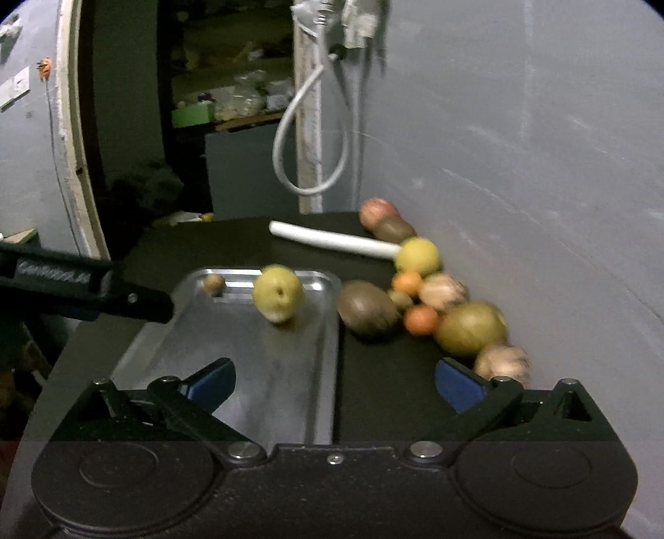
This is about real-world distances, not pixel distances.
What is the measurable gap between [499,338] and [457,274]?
118mm

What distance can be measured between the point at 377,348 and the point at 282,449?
0.793 feet

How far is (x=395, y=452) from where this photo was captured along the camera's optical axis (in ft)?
0.181

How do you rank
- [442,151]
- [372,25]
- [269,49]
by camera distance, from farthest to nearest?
[269,49]
[372,25]
[442,151]

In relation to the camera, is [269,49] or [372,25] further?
[269,49]

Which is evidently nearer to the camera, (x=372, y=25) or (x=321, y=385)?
(x=321, y=385)

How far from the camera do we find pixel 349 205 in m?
0.844

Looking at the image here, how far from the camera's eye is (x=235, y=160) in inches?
41.74

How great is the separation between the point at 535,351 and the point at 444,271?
0.175 metres

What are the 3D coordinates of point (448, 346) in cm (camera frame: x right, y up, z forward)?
(9.8, -5.3, 26.1)

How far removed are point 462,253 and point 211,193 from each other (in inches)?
42.39

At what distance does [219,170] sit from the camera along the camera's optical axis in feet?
3.519

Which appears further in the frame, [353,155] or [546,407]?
[353,155]

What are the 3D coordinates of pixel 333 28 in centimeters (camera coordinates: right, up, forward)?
(-1.0, 58.4, 52.2)

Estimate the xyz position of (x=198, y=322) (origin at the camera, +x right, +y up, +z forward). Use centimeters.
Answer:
(-15.4, -4.0, 31.6)

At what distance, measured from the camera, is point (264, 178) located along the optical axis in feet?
3.655

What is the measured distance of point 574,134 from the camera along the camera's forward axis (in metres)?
0.144

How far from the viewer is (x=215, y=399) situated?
10.9 centimetres

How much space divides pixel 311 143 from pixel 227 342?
2.088 ft

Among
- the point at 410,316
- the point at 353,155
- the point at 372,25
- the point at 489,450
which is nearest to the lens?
the point at 489,450

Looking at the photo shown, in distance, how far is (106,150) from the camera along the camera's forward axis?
4.341 ft

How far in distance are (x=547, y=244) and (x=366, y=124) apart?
1.835 ft

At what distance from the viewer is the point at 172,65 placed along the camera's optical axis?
1403mm
